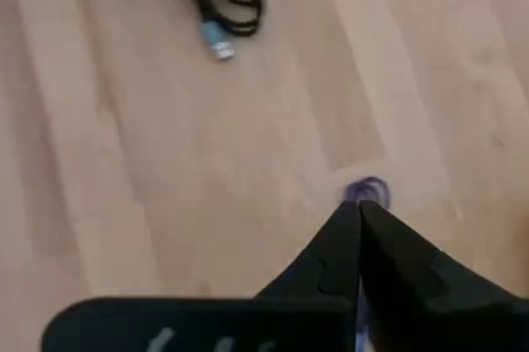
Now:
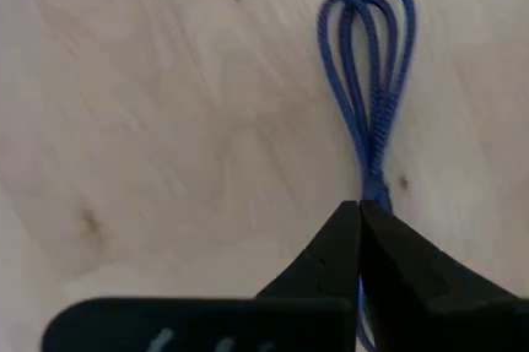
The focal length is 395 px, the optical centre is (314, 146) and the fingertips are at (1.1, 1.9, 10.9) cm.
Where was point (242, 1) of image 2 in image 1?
[305, 180]
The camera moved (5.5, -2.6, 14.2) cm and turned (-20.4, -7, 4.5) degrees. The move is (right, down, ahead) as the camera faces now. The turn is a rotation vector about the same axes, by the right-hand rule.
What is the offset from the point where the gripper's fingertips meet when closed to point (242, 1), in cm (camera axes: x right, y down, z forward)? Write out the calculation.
In image 1: (305, 180)
Lens distortion: small
Without the rotation = (305, 180) rotated by (20.4, 7, -4.5) degrees = (351, 35)
Shift in x = 351 - 242 = 109 px
Pixels from centre = 351 - 314 = 37 px
Depth = (focal length * move right - pixels from centre * move ahead) / shift = (395 * 5.5 - 37 * 14.2) / 109 = (2172.5 - 525.4) / 109 = 1647.1 / 109 = 15.1 cm
Right of the camera = (x - centre x) * depth / focal length = (242 - 314) * 15.1 / 395 = -2.8 cm
Down from the camera = (y - centre y) * depth / focal length = (1 - 146) * 15.1 / 395 = -5.5 cm
From the fingertips = (right, down, depth) - fingertips = (-2.8, -5.5, 15.1) - (1.1, 1.9, 10.9) = (-3.9, -7.4, 4.2) cm
Between the fingers? no
